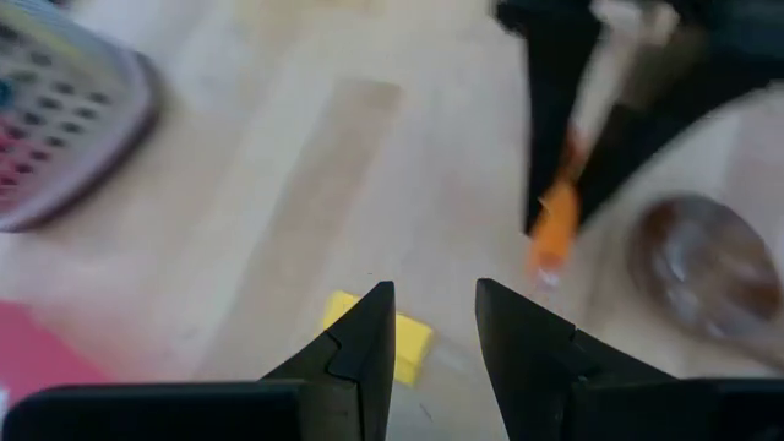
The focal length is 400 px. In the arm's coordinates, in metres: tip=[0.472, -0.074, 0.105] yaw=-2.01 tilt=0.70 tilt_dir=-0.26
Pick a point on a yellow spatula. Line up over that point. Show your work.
Yellow spatula: at (407, 341)
Spot straight below the gripper: (445, 328)
Error right in the image ~ -0.020 m
Error up in the image ~ -0.006 m
Image right, in the arm's axes = (cos(yaw), sin(yaw)) = (cos(-2.01), sin(-2.01)) = (-0.425, -0.905)
Image up, in the arm's axes = (-sin(yaw), cos(yaw)) = (0.905, -0.425)
Move = error right * image right + error up * image up = -0.020 * (-0.425, -0.905) + (-0.006) * (0.905, -0.425) = (0.003, 0.021) m
Goal = tip + move = (0.472, -0.074) + (0.003, 0.021) = (0.475, -0.053) m
Length of the move = sqrt(0.003**2 + 0.021**2) = 0.021 m
Lined up to begin with (within 0.02 m)? 0.021 >= 0.02, so no
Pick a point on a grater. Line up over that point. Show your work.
Grater: at (61, 135)
Spot straight below the gripper: (445, 328)
Error right in the image ~ -0.234 m
Error up in the image ~ 0.119 m
Image right, in the arm's axes = (cos(yaw), sin(yaw)) = (cos(-2.01), sin(-2.01)) = (-0.425, -0.905)
Image up, in the arm's axes = (-sin(yaw), cos(yaw)) = (0.905, -0.425)
Move = error right * image right + error up * image up = -0.234 * (-0.425, -0.905) + 0.119 * (0.905, -0.425) = (0.207, 0.161) m
Goal = tip + move = (0.472, -0.074) + (0.207, 0.161) = (0.679, 0.087) m
Length of the move = sqrt(0.207**2 + 0.161**2) = 0.262 m
Lined up to begin with (within 0.02 m)? 0.262 >= 0.02, so no
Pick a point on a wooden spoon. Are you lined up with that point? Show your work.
Wooden spoon: at (708, 272)
Spot straight below the gripper: (445, 328)
Error right in the image ~ 0.120 m
Error up in the image ~ 0.021 m
Image right, in the arm's axes = (cos(yaw), sin(yaw)) = (cos(-2.01), sin(-2.01)) = (-0.425, -0.905)
Image up, in the arm's axes = (-sin(yaw), cos(yaw)) = (0.905, -0.425)
Move = error right * image right + error up * image up = 0.120 * (-0.425, -0.905) + 0.021 * (0.905, -0.425) = (-0.032, -0.118) m
Goal = tip + move = (0.472, -0.074) + (-0.032, -0.118) = (0.440, -0.192) m
Length of the move = sqrt((-0.032)**2 + (-0.118)**2) = 0.122 m
Lined up (within 0.02 m)? 0.122 >= 0.02, so no
